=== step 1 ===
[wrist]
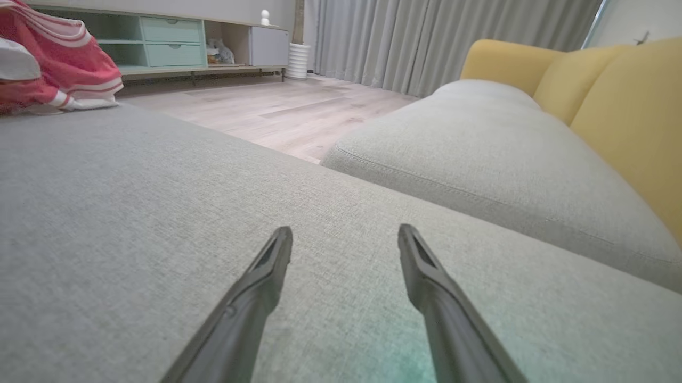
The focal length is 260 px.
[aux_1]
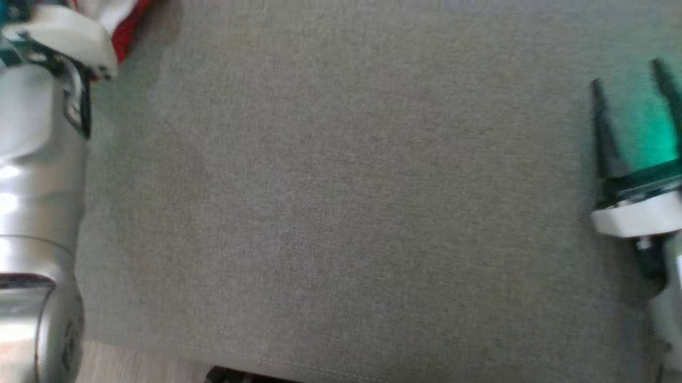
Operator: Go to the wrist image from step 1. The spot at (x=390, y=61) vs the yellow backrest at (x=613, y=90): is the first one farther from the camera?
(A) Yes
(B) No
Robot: (A)
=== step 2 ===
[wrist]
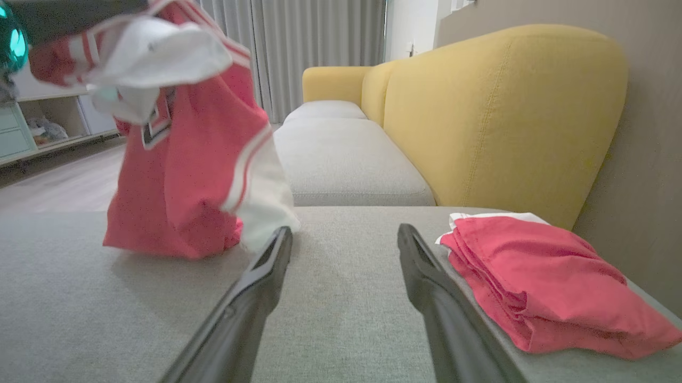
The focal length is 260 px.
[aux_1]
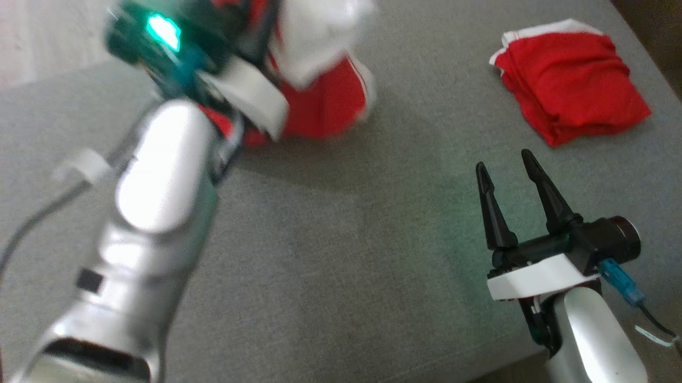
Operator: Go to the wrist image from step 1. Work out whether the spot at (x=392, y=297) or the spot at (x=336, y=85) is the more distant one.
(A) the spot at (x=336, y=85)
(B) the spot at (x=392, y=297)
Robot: (A)
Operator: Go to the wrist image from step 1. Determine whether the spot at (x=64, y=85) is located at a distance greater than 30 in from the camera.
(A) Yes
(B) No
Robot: (B)
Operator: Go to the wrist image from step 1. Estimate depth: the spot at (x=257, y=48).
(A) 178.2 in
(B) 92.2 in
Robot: (B)
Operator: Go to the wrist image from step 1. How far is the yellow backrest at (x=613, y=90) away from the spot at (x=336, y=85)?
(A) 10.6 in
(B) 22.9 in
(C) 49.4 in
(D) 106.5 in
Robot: (D)
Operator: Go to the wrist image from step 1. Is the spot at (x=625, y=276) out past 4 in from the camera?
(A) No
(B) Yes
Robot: (B)
